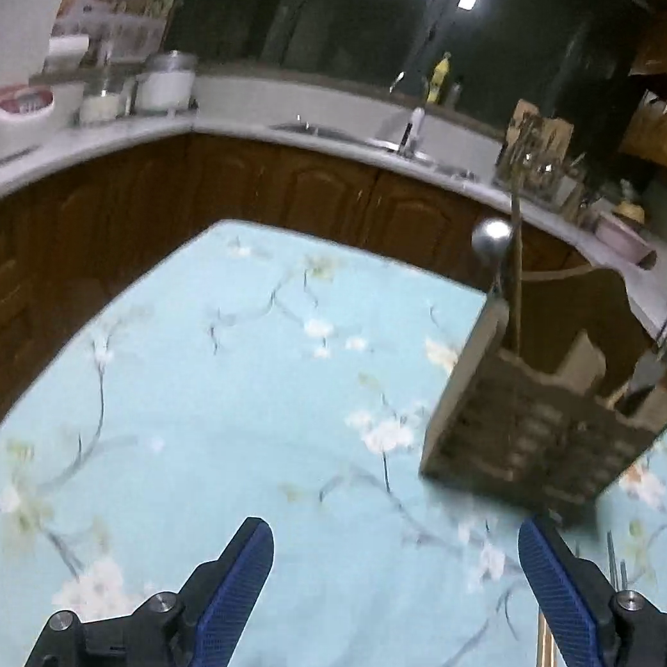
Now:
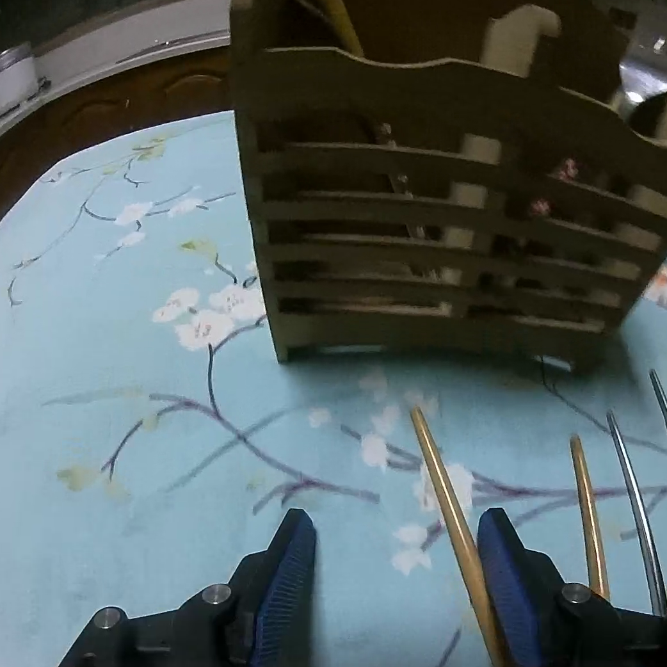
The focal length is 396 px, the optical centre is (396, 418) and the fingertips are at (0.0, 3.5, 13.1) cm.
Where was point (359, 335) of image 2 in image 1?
[466, 475]
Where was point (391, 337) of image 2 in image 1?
[481, 482]
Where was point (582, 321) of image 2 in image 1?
[574, 496]
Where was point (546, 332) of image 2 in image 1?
[554, 499]
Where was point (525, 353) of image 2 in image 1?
[542, 506]
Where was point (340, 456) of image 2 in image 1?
[448, 531]
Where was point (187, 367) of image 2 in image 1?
[368, 458]
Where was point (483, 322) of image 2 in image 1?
[527, 486]
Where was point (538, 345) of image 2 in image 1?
[549, 504]
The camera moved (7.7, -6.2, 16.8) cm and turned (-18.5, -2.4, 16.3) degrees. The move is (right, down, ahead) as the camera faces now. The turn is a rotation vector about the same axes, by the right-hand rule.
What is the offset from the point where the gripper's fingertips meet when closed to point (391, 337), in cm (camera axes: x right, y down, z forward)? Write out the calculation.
In image 1: (481, 482)
Lens distortion: small
Corrected for the turn = (481, 482) rotated by (18.5, 2.4, -16.3) degrees = (496, 325)
Disparity in x = 496 - 391 = 105 px
Pixels from centre = 496 - 396 = 100 px
Depth = (focal length * move right - pixels from centre * move ahead) / disparity = (396 * 7.7 - 100 * 16.8) / 105 = (3049.2 - 1680) / 105 = 1369.2 / 105 = 13.0 cm
Right of the camera = (x - centre x) * depth / focal length = (391 - 396) * 13.0 / 396 = -0.2 cm
Down from the camera = (y - centre y) * depth / focal length = (337 - 418) * 13.0 / 396 = -2.7 cm
From the fingertips = (right, down, depth) - fingertips = (-0.2, -2.7, 13.0) - (0.0, 3.5, 13.1) = (-0.2, -6.2, -0.1) cm
Between the fingers? no
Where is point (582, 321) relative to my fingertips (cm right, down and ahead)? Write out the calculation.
In image 1: (574, 496)
Lens distortion: too large to triangulate
Estimated depth: about 12.5 cm
Right of the camera: about 6.5 cm
Down from the camera: about -3.4 cm
From the fingertips = (right, down, depth) - fingertips = (6.5, -3.4, 12.5) - (0.0, 3.5, 13.1) = (6.5, -6.9, -0.6) cm
Between the fingers? no
